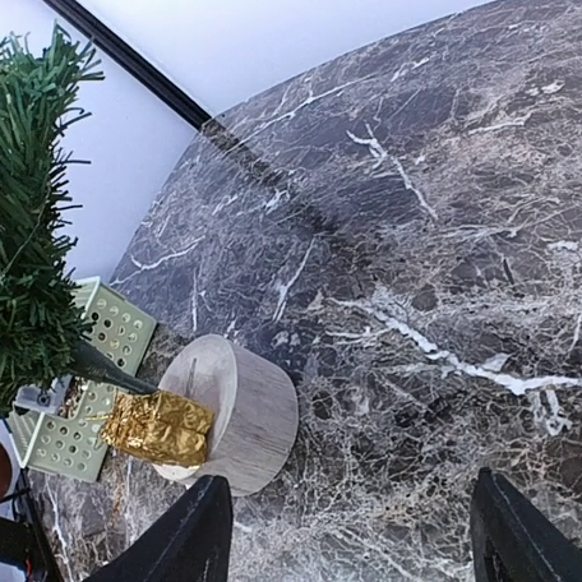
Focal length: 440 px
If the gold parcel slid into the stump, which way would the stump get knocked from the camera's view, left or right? right
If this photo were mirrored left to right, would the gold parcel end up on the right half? yes
